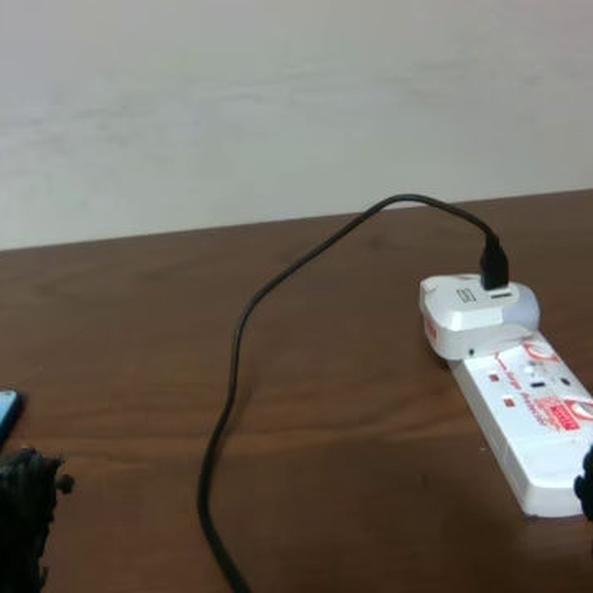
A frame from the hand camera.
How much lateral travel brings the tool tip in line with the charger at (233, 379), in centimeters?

4.8 centimetres left

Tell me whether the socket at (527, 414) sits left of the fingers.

No

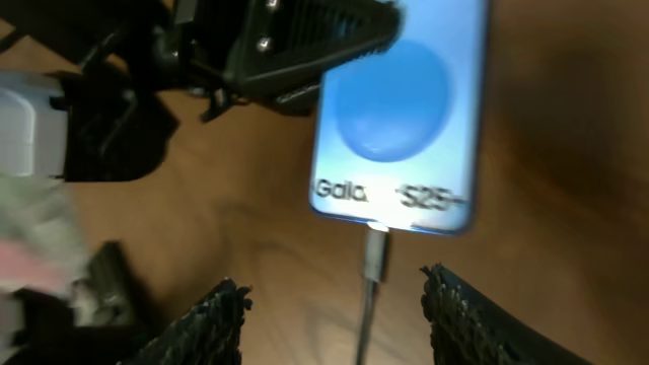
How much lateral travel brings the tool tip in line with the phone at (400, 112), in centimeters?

3.2 centimetres right

